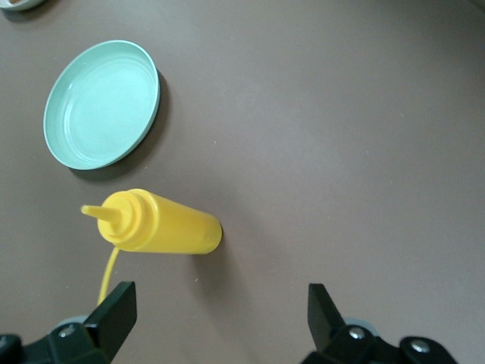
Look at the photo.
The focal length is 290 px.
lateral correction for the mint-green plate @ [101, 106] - left: 8in
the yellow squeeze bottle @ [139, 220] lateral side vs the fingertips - left
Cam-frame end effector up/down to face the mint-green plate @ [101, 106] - up
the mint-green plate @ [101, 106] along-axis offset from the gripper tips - 11in
